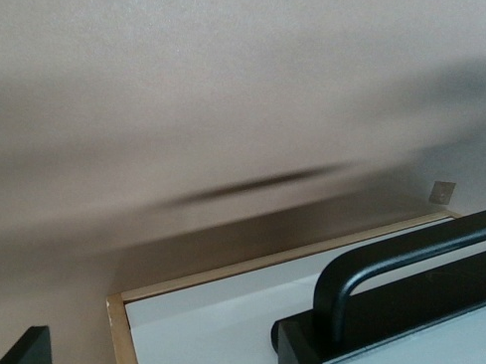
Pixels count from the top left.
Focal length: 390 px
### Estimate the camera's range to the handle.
About 18.9 cm

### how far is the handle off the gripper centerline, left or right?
Right 10.0 cm

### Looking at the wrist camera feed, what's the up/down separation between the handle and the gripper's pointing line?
Up 2.3 cm

